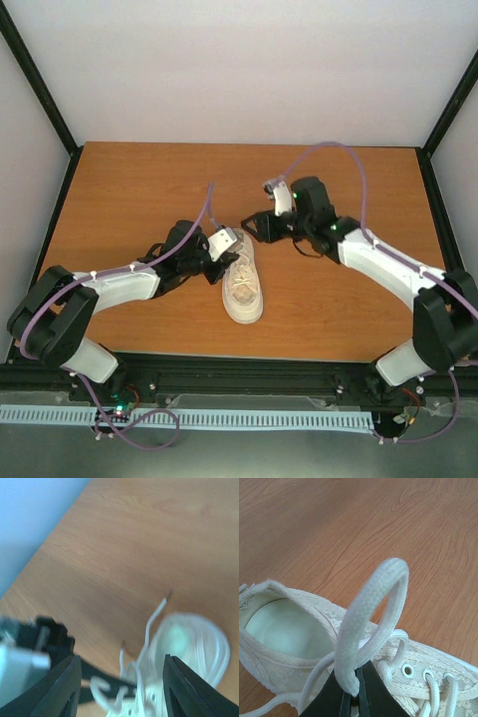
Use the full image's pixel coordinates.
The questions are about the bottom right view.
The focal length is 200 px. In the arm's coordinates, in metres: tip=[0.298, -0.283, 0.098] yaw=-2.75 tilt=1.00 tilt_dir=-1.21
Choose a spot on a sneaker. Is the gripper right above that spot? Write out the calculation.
Sneaker: at (285, 627)
Going straight down, the gripper lands at: (355, 668)
Offset right in the image: about -0.049 m
Offset up in the image: about 0.034 m
Image right, in the arm's axes = (cos(yaw), sin(yaw)) = (cos(-2.75), sin(-2.75)) = (-0.924, -0.382)
Image up, in the arm's axes = (-sin(yaw), cos(yaw)) = (0.382, -0.924)
Move = offset right * image right + offset up * image up = -0.049 * (-0.924, -0.382) + 0.034 * (0.382, -0.924) = (0.058, -0.013) m
Goal = tip + move = (0.298, -0.283) + (0.058, -0.013) = (0.356, -0.296) m
Length of the move = sqrt(0.058^2 + (-0.013)^2) = 0.059 m
Lined up (within 0.02 m)? 0.059 >= 0.02, so no
